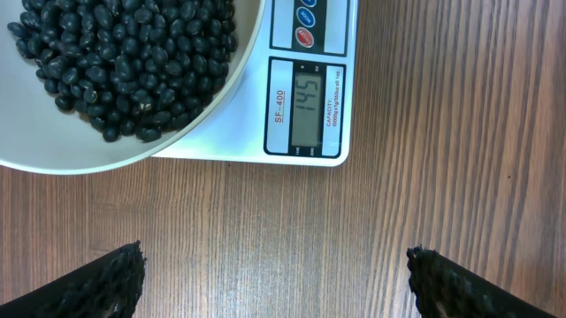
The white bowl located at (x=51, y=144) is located 13.5cm from the end effector's fingertips.
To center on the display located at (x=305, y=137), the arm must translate right.
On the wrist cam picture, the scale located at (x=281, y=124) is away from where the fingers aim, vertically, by 0.6cm up.
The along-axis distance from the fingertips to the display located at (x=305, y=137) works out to 11.8cm.
